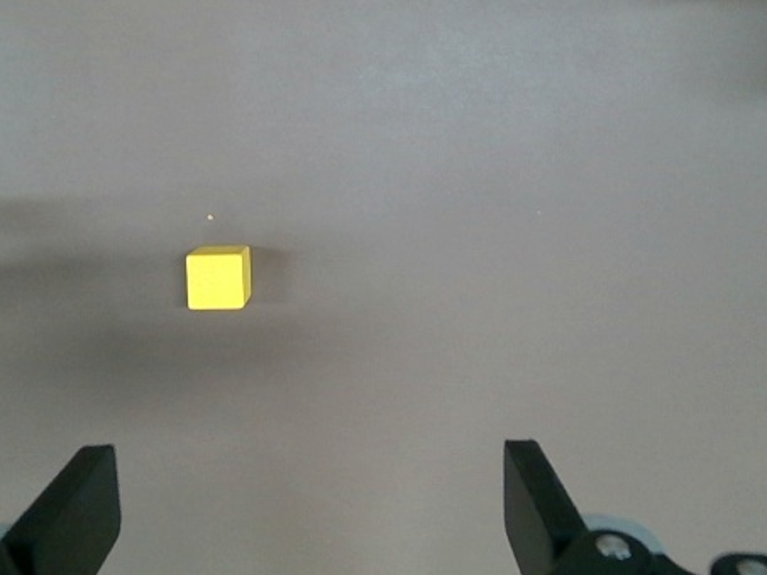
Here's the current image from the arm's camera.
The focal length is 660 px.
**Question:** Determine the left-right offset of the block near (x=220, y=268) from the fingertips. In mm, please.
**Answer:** 101 mm left.

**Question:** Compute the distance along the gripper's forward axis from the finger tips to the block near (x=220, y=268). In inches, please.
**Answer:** That'd be 15.8 in.

